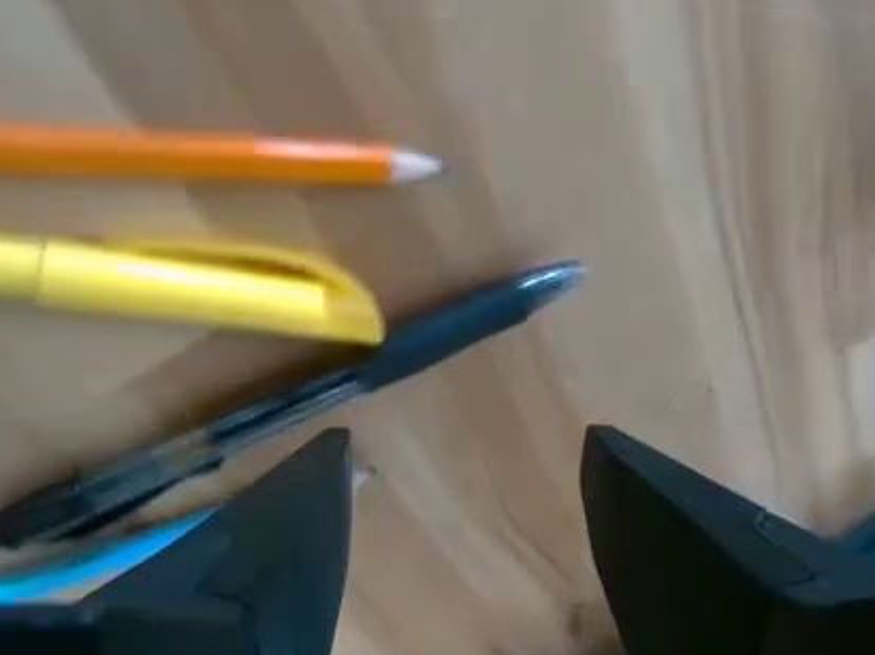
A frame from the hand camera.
**Question:** If the clip were pushed a little toward the left edge of the frame, would it get farther from the centre?
a) yes
b) no
**Answer:** a)

**Question:** I want to add a text label beside the clip on its side facing the gripper. Should it go to the right or left of the clip?
a) right
b) left
**Answer:** a)

